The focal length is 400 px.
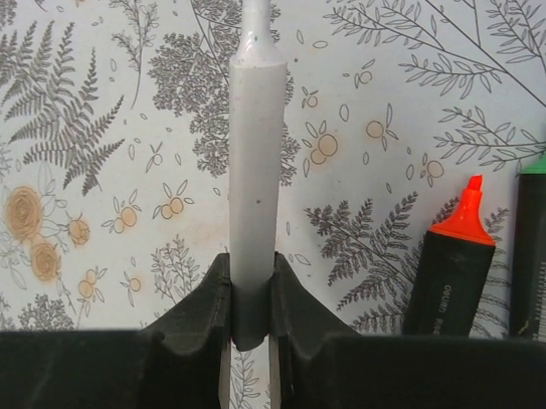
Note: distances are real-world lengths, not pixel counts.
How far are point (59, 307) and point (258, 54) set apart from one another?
0.252 meters

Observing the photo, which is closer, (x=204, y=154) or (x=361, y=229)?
(x=361, y=229)

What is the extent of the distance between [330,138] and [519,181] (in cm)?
8.5

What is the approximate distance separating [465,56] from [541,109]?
3.9cm

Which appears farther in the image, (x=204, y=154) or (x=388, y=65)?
(x=204, y=154)

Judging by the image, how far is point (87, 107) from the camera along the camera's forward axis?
0.260 meters

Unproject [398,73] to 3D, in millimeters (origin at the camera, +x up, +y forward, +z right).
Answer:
(62, 192, 60)

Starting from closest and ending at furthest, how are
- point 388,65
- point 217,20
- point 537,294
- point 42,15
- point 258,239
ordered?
1. point 258,239
2. point 537,294
3. point 388,65
4. point 217,20
5. point 42,15

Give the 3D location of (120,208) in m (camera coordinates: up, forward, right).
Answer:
(-0.003, 0.248, -0.098)

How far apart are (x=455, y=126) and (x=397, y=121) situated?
0.082 ft

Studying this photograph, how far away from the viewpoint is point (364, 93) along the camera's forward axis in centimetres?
19.7

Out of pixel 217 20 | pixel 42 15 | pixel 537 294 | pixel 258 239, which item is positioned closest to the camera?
pixel 258 239

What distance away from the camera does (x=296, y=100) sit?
0.686 feet

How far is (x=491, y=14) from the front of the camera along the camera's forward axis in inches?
7.04

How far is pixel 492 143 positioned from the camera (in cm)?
17.7

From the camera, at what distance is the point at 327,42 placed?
20.4cm

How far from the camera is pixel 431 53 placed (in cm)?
18.7

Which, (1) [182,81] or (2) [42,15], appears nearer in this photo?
(1) [182,81]

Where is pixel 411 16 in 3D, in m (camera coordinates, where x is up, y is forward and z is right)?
(0.089, 0.190, 0.066)

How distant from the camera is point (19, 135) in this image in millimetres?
282

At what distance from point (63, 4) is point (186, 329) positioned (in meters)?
0.284

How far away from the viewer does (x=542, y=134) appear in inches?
6.73

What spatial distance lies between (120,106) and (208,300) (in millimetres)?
196
